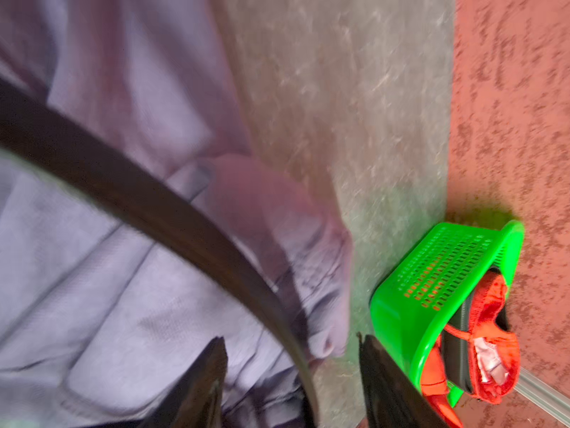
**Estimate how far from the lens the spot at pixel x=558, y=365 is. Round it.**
~41 cm

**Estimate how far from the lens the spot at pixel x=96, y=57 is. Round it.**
~11 cm

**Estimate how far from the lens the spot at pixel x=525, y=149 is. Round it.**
~29 cm

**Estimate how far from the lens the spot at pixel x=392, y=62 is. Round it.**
~22 cm

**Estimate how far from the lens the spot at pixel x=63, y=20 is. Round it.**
~10 cm

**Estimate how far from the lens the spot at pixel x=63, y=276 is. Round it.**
~12 cm

